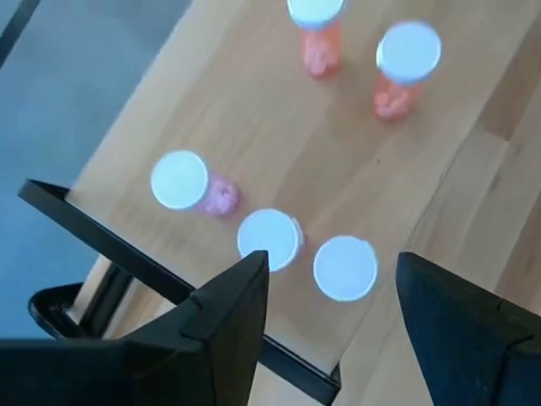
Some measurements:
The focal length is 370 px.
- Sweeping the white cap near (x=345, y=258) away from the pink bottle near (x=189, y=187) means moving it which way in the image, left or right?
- right
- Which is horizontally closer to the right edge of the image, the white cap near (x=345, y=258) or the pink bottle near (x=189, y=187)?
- the white cap
